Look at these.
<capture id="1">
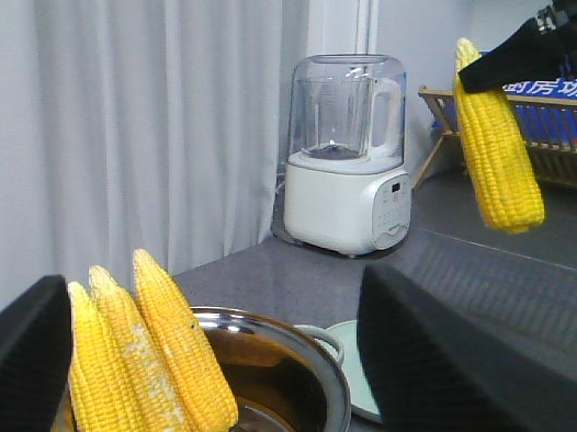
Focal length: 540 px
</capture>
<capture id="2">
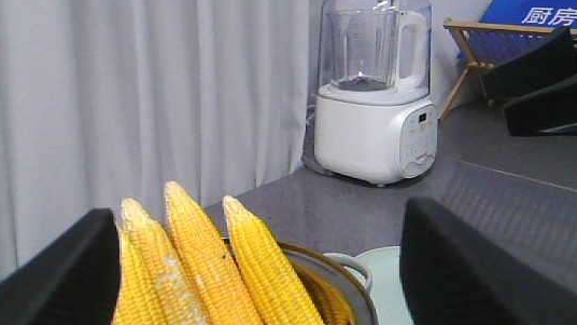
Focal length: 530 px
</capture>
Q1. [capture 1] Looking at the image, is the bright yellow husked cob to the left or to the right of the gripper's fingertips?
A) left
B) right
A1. A

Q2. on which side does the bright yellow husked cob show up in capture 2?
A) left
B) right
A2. A

